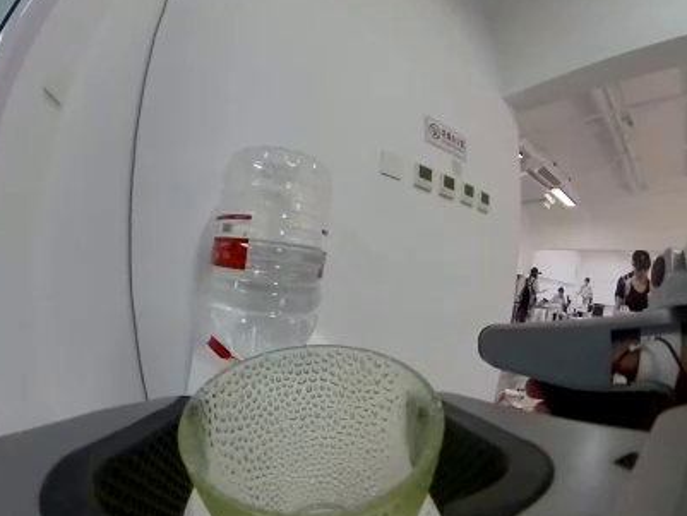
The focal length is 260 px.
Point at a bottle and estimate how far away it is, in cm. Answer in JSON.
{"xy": [262, 292], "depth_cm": 47.2}
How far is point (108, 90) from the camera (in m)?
0.516
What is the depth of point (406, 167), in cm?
89.3
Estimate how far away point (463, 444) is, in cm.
6.2
